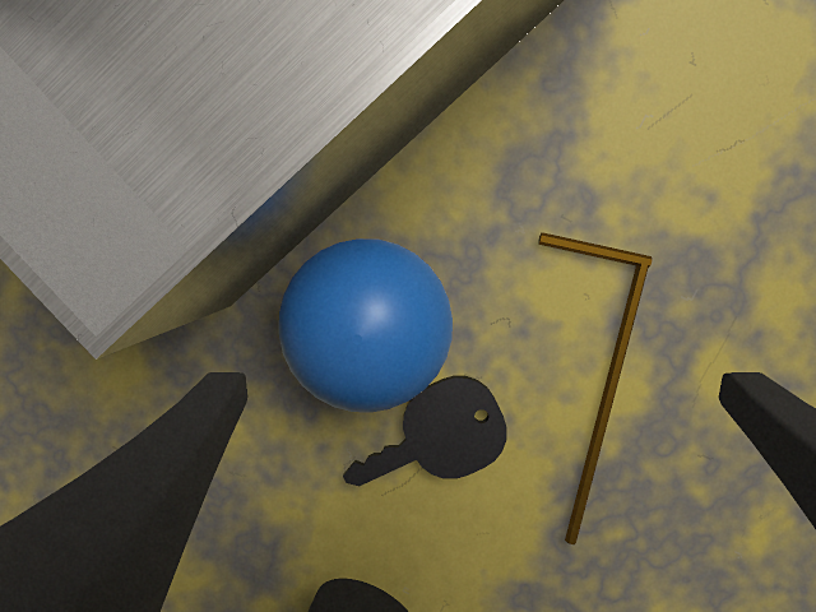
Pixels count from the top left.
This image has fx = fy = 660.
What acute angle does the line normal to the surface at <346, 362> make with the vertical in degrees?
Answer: 16
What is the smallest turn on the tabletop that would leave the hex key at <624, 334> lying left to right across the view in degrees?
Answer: 78
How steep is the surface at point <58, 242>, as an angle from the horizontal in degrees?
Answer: 90
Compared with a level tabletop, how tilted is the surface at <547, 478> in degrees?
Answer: 0
